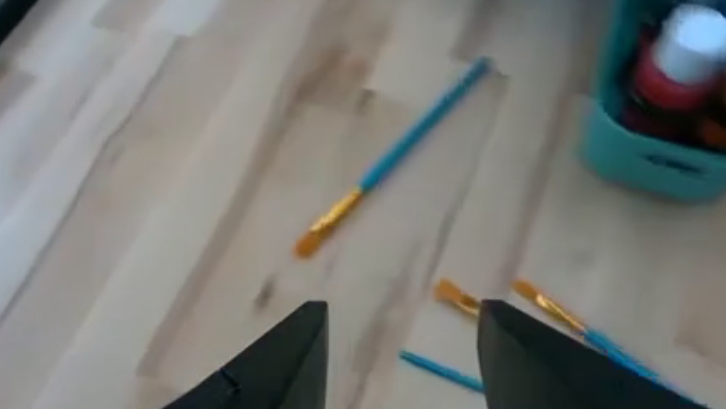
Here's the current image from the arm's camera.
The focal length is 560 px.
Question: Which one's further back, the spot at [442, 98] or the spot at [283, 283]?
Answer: spot at [442, 98]

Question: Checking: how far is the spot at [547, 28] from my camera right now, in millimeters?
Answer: 392

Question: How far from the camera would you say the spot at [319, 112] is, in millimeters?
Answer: 370

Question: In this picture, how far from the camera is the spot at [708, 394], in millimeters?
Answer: 279

